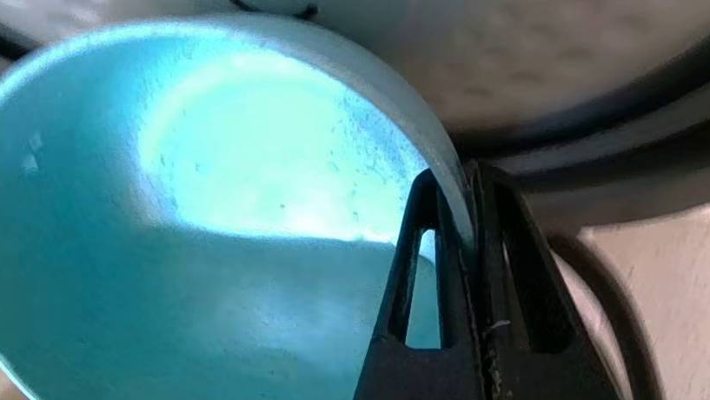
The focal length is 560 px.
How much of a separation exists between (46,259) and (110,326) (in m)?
0.023

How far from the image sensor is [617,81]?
140mm

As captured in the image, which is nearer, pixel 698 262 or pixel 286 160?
pixel 286 160

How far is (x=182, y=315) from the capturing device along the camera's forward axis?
0.156m

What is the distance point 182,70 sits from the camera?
0.142 m

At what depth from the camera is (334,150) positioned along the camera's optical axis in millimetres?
153

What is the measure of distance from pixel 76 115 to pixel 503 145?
117 mm

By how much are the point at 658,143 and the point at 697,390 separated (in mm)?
284

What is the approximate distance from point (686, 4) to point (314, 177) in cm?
10.1

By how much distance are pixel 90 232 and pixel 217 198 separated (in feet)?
0.107

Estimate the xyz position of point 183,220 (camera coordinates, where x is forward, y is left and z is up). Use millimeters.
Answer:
(161, 47, -6)

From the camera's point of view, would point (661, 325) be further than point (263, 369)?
Yes

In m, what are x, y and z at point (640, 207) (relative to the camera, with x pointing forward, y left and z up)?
(0.169, -0.091, -0.002)

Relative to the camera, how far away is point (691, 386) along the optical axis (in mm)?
352

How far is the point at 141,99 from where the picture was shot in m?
0.142

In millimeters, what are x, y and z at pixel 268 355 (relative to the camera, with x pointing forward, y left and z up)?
(157, 23, -43)

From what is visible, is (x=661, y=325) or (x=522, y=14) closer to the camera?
(x=522, y=14)

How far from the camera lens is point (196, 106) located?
0.493ft

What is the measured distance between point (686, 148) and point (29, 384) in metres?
0.172

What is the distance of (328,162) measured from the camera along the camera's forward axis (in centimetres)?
15.5

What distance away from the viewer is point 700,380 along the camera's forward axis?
35.4cm

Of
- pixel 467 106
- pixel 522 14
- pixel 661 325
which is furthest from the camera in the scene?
pixel 661 325

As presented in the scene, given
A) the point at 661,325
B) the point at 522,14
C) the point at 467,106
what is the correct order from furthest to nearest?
the point at 661,325 → the point at 467,106 → the point at 522,14
